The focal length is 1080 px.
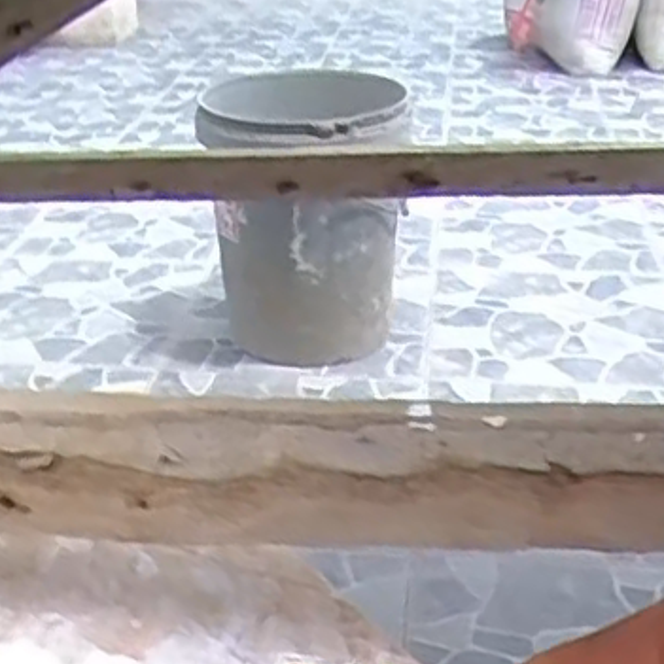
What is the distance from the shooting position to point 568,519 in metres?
0.54

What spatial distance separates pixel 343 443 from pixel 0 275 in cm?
145.9

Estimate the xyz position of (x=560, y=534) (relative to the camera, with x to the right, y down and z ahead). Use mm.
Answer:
(114, 101, 540)

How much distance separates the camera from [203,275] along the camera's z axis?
189.8 centimetres

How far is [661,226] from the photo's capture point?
197.5 centimetres

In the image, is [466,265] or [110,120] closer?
[466,265]

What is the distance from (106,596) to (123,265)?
1.29 meters

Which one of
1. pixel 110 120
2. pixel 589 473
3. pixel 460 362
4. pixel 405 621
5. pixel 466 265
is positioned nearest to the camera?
pixel 589 473

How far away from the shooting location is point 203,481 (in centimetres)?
54.7

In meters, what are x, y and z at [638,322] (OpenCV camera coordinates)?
(0.474, -0.014, 1.678)

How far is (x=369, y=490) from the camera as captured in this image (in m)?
0.54

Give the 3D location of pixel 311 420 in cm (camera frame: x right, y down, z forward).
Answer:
(-1.0, 4.4, 53.8)

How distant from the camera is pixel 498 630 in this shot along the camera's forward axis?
1.08 m

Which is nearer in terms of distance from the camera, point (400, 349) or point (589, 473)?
point (589, 473)

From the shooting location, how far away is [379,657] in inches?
23.71

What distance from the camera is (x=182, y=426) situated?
0.55 meters

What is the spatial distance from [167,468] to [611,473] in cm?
22.1

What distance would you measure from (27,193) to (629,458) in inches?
33.60

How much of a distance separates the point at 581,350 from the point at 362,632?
105.6 centimetres

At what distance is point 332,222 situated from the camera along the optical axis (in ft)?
4.68

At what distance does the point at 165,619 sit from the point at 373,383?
90.9cm

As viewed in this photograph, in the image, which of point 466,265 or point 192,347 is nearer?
point 192,347

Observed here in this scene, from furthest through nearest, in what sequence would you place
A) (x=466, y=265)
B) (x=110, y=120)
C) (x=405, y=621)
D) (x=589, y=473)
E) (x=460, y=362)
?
(x=110, y=120), (x=466, y=265), (x=460, y=362), (x=405, y=621), (x=589, y=473)
